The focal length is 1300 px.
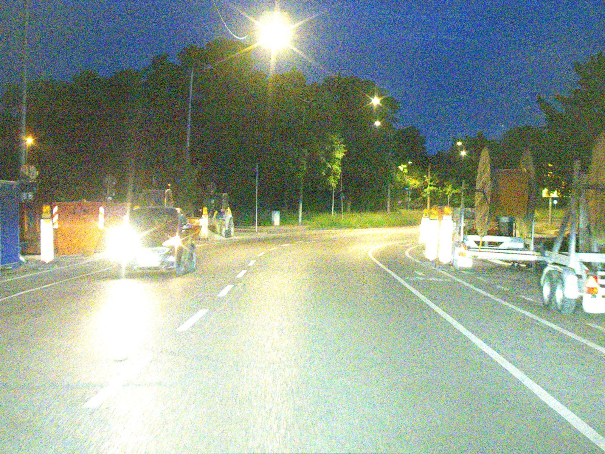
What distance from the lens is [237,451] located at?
8.15m

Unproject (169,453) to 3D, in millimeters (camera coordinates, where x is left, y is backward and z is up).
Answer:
(840, -8183, -1417)

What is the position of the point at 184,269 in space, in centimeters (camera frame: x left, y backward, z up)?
(262, -2884, -93)

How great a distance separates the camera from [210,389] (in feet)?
35.8

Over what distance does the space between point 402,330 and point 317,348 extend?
234 cm

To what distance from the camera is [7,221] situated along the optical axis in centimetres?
3020

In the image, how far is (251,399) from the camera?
10310 mm

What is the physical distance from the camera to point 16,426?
9151mm

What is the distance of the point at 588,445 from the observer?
8.65m

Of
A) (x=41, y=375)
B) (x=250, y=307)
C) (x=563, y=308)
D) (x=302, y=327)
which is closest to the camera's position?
(x=41, y=375)

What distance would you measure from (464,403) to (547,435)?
58.8 inches

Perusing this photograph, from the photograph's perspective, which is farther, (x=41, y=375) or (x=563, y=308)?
(x=563, y=308)

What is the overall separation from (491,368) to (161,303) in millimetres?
8068

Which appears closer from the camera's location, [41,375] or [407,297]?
[41,375]

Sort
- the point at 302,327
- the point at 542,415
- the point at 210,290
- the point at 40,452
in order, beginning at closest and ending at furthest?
1. the point at 40,452
2. the point at 542,415
3. the point at 302,327
4. the point at 210,290

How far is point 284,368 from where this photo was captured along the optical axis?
12.2 metres

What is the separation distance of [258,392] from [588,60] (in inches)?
2398

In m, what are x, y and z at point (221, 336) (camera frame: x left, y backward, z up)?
(0.94, -14.95, -1.25)

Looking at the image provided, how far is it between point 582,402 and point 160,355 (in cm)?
458

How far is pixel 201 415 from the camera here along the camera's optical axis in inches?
375

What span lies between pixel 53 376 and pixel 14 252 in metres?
20.6

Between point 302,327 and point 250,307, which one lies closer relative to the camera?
point 302,327

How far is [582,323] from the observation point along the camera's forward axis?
17.9 metres
